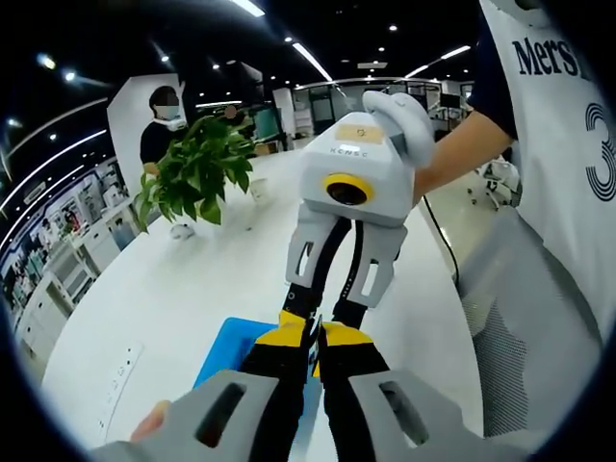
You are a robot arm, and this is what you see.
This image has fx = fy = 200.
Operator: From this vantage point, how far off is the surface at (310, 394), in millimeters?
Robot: ~196 millimetres
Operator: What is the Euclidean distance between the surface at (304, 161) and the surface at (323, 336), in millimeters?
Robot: ~97 millimetres
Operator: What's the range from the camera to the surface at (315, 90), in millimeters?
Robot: ~5189 millimetres
